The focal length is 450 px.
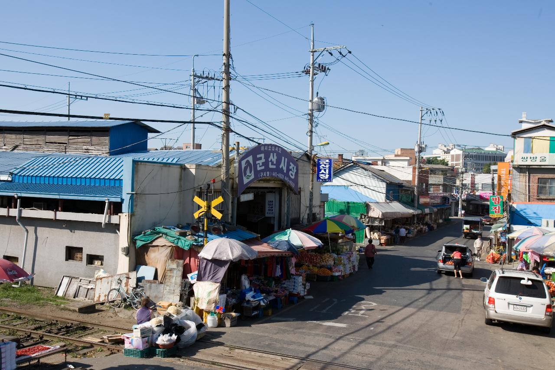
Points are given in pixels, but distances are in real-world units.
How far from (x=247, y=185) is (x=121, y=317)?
7.50m

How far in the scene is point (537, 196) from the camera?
38.2 metres

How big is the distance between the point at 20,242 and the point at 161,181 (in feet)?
20.9

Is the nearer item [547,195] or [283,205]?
[283,205]

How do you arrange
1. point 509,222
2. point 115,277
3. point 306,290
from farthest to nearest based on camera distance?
point 509,222 → point 306,290 → point 115,277

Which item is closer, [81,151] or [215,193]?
[215,193]

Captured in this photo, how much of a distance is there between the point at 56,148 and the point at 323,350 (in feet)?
66.3

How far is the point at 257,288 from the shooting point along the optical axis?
16.2 metres

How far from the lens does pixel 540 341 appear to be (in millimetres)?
12977

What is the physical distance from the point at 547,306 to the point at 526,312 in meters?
0.59

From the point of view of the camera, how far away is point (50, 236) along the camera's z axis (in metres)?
17.4

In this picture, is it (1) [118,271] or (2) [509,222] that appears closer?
(1) [118,271]

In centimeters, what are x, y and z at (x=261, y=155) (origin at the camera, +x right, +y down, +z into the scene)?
(-71, -132, 2022)

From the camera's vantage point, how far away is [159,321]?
11.5m

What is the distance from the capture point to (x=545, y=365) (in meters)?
10.9

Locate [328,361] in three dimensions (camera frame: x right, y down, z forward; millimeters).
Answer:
(1187, 4155, 10609)

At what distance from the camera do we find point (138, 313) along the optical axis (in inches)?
465

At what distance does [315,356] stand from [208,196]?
27.9 feet

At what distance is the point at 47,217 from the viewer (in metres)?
17.1

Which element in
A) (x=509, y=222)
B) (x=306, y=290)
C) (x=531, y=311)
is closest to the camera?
(x=531, y=311)

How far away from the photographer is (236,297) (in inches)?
597

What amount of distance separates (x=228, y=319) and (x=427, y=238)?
121 feet

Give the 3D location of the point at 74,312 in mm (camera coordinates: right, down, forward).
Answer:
(-6553, 4098, 14570)
